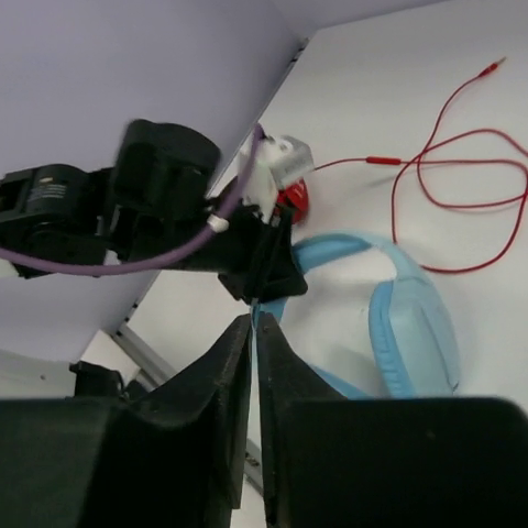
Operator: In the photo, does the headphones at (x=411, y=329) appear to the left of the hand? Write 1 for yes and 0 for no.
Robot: 0
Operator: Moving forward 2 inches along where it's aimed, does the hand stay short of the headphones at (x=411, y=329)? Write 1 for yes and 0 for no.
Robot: 1
